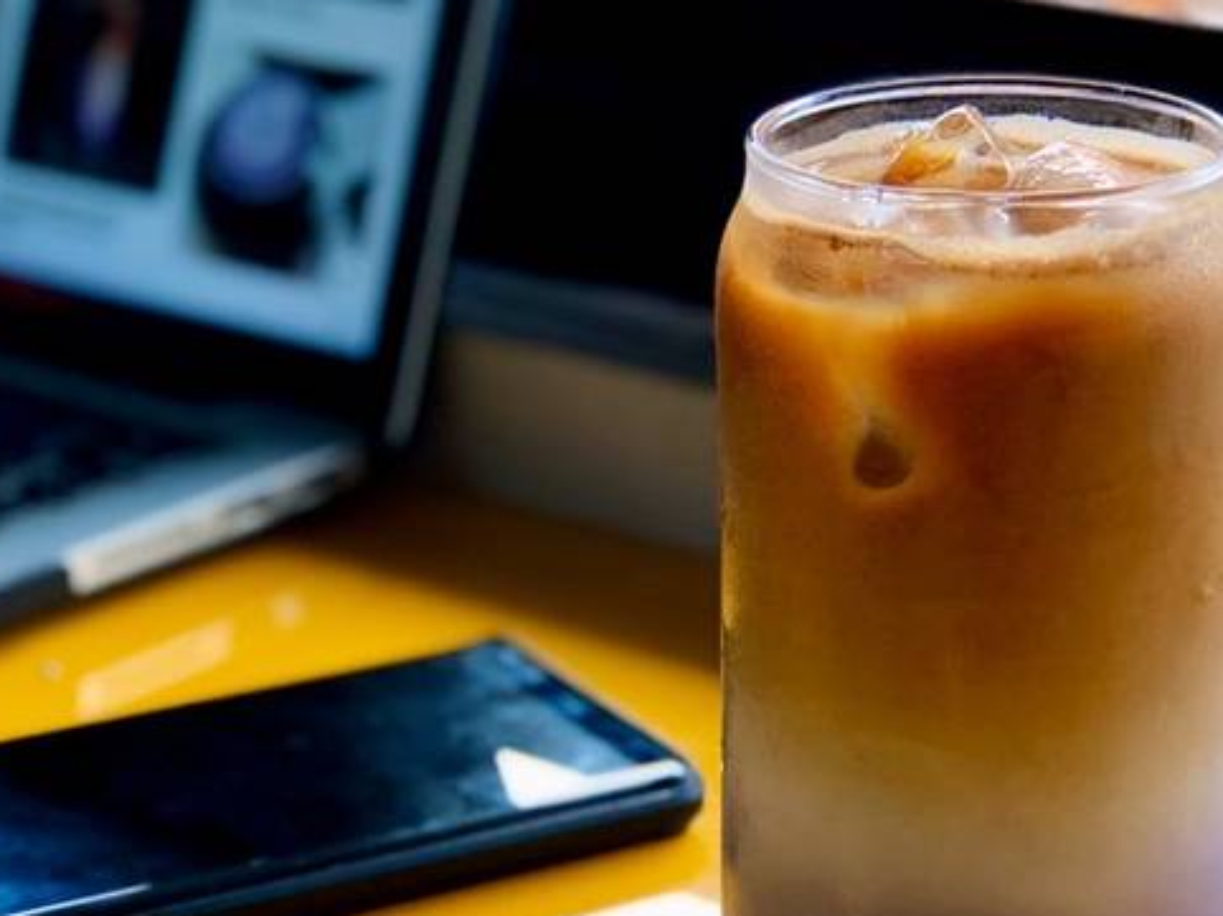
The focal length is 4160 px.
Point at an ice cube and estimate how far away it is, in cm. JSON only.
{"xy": [952, 156], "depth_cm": 51.7}
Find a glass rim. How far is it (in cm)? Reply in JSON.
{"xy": [993, 90], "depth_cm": 54.9}
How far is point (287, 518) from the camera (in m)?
0.742
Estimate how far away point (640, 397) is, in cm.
74.5
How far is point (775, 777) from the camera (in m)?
0.526
